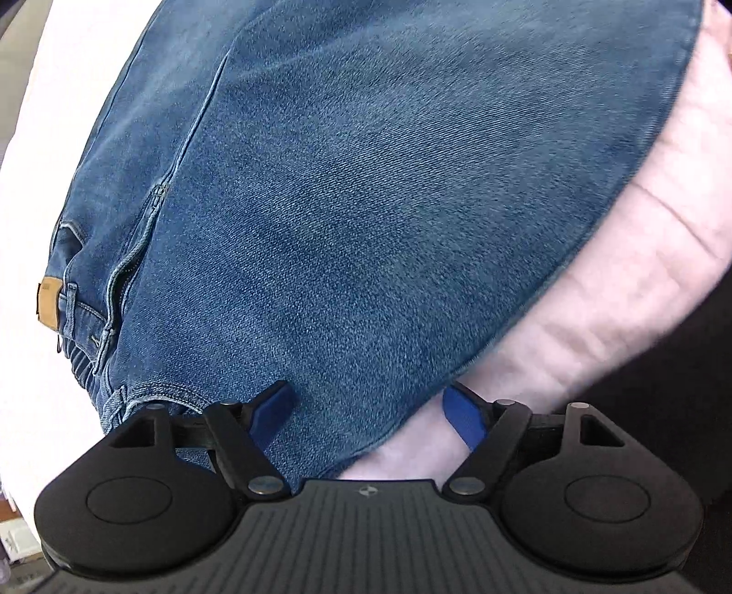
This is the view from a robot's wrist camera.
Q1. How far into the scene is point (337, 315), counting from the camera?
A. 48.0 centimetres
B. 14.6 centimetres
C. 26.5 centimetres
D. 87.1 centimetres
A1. B

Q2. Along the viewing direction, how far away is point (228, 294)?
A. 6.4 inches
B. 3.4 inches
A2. A

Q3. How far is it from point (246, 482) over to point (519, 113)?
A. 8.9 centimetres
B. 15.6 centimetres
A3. B

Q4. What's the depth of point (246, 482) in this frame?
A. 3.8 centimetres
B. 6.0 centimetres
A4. B

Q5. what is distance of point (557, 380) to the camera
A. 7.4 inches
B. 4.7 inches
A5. B

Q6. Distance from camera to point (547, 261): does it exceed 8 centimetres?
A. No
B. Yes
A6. B

